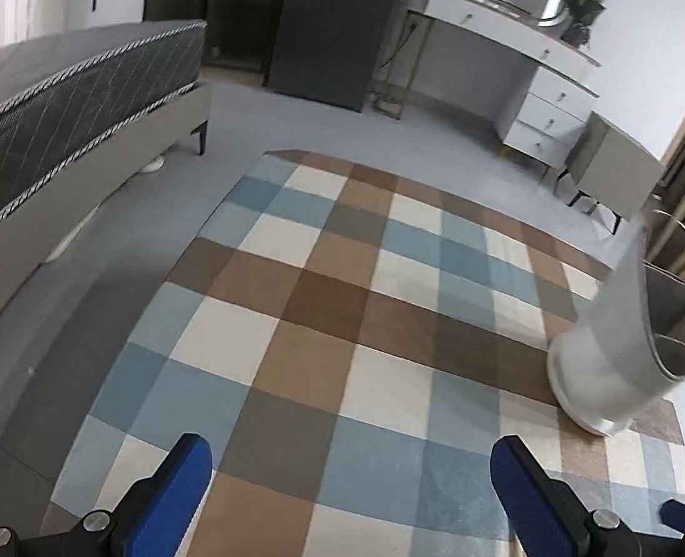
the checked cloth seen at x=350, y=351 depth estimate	29.0cm.
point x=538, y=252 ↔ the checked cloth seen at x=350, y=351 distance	33.9cm.
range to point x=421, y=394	27.6cm.
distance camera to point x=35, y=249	54.0cm.
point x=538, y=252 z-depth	48.2cm.
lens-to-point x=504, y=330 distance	35.0cm.
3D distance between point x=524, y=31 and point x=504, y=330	167.8cm.
